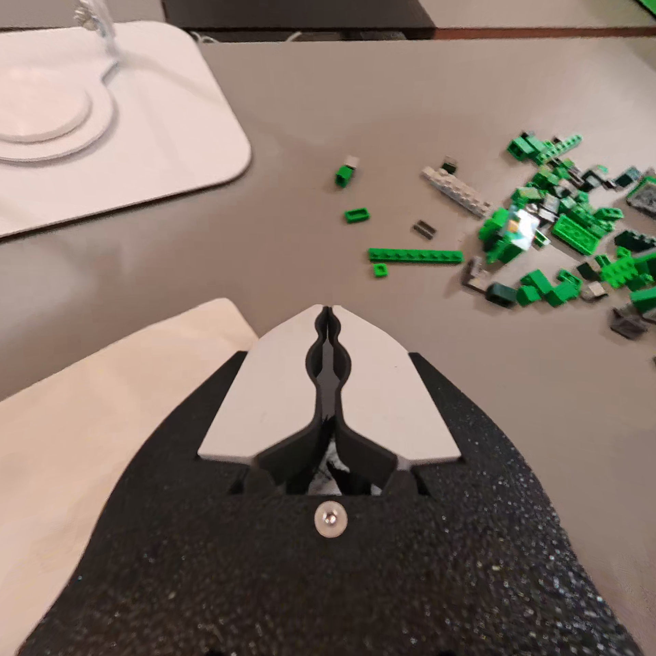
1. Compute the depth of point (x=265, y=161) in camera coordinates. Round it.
From the viewpoint of this photo, point (x=265, y=161) is 0.19 metres away.
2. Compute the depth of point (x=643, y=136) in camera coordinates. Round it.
From the viewpoint of this photo, point (x=643, y=136) is 0.27 metres away.
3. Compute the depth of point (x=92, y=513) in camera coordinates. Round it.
From the viewpoint of this photo, point (x=92, y=513) is 0.11 metres away.
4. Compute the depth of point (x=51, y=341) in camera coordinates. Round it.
From the viewpoint of this photo, point (x=51, y=341) is 0.13 metres away.
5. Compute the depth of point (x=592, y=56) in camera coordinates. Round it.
From the viewpoint of this photo, point (x=592, y=56) is 0.30 metres away.
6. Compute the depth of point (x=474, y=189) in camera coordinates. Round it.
From the viewpoint of this photo, point (x=474, y=189) is 0.21 metres away.
